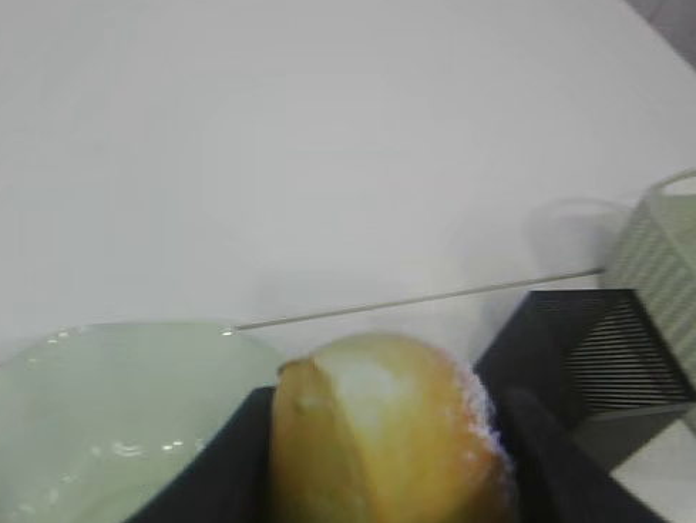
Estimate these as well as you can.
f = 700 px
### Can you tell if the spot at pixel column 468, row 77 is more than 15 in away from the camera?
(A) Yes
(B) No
A

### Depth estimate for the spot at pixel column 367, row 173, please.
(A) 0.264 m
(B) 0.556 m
B

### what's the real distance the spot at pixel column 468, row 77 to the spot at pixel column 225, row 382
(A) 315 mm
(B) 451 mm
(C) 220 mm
B

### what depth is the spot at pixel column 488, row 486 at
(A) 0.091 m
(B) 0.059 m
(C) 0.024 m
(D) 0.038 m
A

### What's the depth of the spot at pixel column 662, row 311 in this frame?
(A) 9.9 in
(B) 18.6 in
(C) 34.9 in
B

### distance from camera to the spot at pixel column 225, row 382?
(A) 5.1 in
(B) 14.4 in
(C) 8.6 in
B

